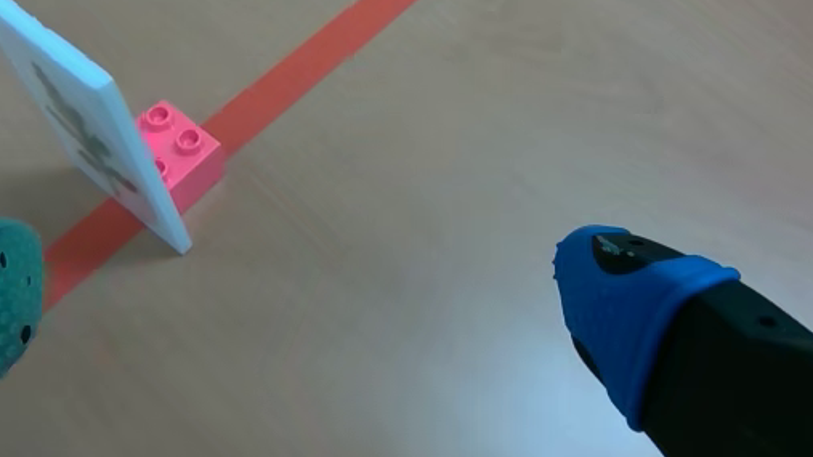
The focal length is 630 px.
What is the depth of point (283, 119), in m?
0.260
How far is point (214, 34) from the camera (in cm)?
27.9
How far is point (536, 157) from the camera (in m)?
0.256
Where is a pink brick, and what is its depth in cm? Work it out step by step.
Position in the image: (186, 154)
Opposite edges: (161, 101), (206, 192)
Span in the image = sqrt((206 - 161)^2 + (192 - 101)^2) = 102 px
True span: about 3.7 cm
Distance from the camera = focal length * true span / span in the image = 630 * 3.7 / 102 = 22.9 cm
